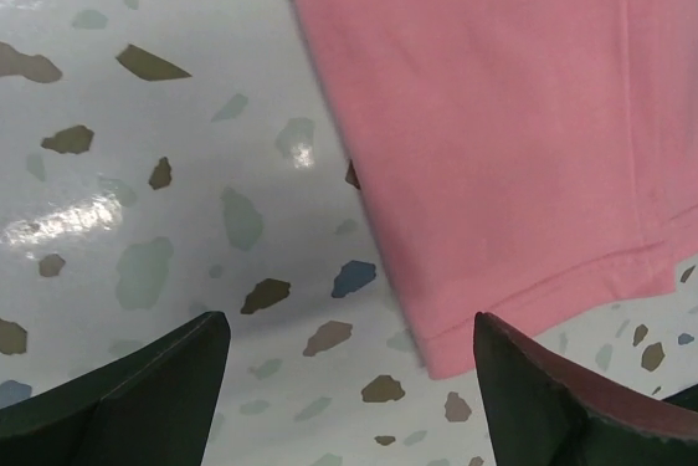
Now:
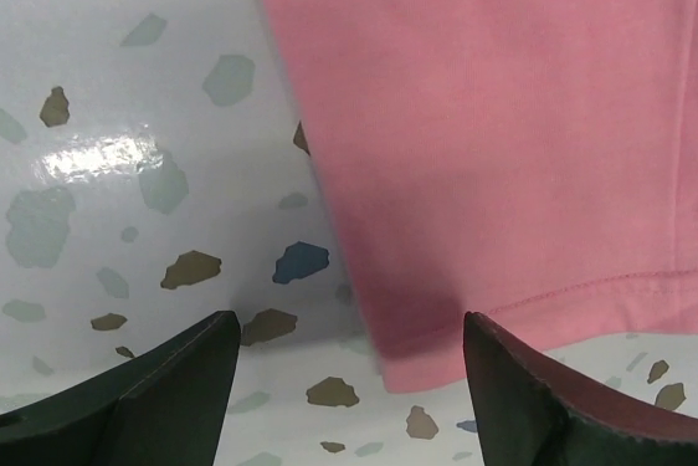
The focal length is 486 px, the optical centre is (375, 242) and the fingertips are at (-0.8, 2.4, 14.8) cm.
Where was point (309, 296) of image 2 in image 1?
[361, 306]
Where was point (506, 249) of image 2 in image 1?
[514, 244]
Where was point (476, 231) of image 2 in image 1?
[489, 233]
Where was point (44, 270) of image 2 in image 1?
[145, 310]
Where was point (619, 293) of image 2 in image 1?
[604, 270]
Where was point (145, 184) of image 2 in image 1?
[230, 227]
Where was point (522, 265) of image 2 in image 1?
[528, 256]
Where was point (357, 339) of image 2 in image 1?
[401, 337]
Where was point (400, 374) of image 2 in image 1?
[437, 364]
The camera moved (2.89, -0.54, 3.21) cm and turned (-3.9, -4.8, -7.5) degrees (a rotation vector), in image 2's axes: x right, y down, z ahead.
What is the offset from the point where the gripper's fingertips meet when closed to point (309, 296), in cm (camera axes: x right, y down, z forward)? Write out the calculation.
Same point in image 1: (361, 306)
Lens distortion: small
With the camera's turn undone = (361, 306) rotated by (3.9, 4.8, 7.5) degrees = (396, 273)
Parallax in x = 396 - 309 = 87 px
Pixels from centre = 396 - 375 = 21 px
Depth = (focal length * move right - pixels from centre * move ahead) / parallax = (486 * 2.89 - 21 * 3.21) / 87 = (1404.54 - 67.41) / 87 = 1337.13 / 87 = 15.4 cm
Right of the camera = (x - centre x) * depth / focal length = (309 - 375) * 15.4 / 486 = -2.1 cm
Down from the camera = (y - centre y) * depth / focal length = (296 - 242) * 15.4 / 486 = 1.7 cm
From the fingertips = (right, down, depth) - fingertips = (-2.1, 1.7, 15.4) - (-0.8, 2.4, 14.8) = (-1.3, -0.7, 0.6) cm
If I closed now, would that point be between the fingertips? maybe
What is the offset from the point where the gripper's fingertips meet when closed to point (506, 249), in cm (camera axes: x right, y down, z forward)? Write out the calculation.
Same point in image 1: (514, 244)
Lens distortion: small
With the camera's turn undone = (514, 244) rotated by (3.9, 4.8, 7.5) degrees = (560, 232)
Parallax in x = 560 - 506 = 54 px
Pixels from centre = 560 - 375 = 185 px
Depth = (focal length * move right - pixels from centre * move ahead) / parallax = (486 * 2.89 - 185 * 3.21) / 54 = (1404.54 - 593.85) / 54 = 810.69 / 54 = 15.0 cm
Right of the camera = (x - centre x) * depth / focal length = (506 - 375) * 15.0 / 486 = 4.0 cm
Down from the camera = (y - centre y) * depth / focal length = (249 - 242) * 15.0 / 486 = 0.2 cm
From the fingertips = (right, down, depth) - fingertips = (4.0, 0.2, 15.0) - (-0.8, 2.4, 14.8) = (4.8, -2.2, 0.2) cm
If I closed now, would that point be between the fingertips? no
